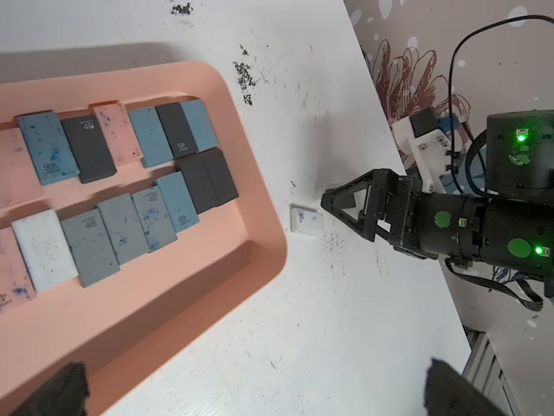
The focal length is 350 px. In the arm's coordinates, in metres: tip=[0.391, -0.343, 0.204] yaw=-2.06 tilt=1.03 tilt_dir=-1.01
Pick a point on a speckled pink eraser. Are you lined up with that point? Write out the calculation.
Speckled pink eraser: pixel (113, 117)
Spot straight below the gripper: (75, 347)
Error right in the picture ≈ -0.003 m
Error up in the picture ≈ 0.153 m
Picture right, in the arm's axes = (cos(yaw), sin(yaw)) = (cos(-2.06), sin(-2.06)) = (-0.470, -0.883)
Picture up, in the arm's axes = (-sin(yaw), cos(yaw)) = (0.883, -0.470)
Move = error right × picture right + error up × picture up = -0.003 × (-0.470, -0.883) + 0.153 × (0.883, -0.470) = (0.137, -0.069) m
Target = tip + move = (0.391, -0.343) + (0.137, -0.069) = (0.528, -0.412) m
Length of the move = √(0.137² + (-0.069)²) = 0.153 m
Lined up (within 0.02 m)? 0.153 ≥ 0.02, so no
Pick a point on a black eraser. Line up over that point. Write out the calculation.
Black eraser: pixel (171, 111)
Spot straight below the gripper: (75, 347)
Error right in the picture ≈ 0.042 m
Error up in the picture ≈ 0.176 m
Picture right, in the arm's axes = (cos(yaw), sin(yaw)) = (cos(-2.06), sin(-2.06)) = (-0.470, -0.883)
Picture up, in the arm's axes = (-sin(yaw), cos(yaw)) = (0.883, -0.470)
Move = error right × picture right + error up × picture up = 0.042 × (-0.470, -0.883) + 0.176 × (0.883, -0.470) = (0.136, -0.120) m
Target = tip + move = (0.391, -0.343) + (0.136, -0.120) = (0.527, -0.463) m
Length of the move = √(0.136² + (-0.120)²) = 0.181 m
Lined up before moving (within 0.02 m)? 0.181 ≥ 0.02, so no
